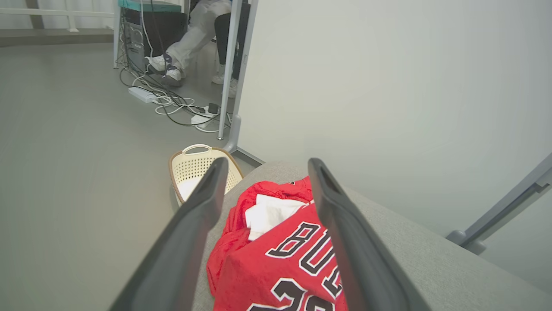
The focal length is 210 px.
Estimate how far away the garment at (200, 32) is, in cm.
130.7
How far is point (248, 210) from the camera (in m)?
0.31
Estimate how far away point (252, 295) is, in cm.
21.0
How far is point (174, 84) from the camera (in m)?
1.43
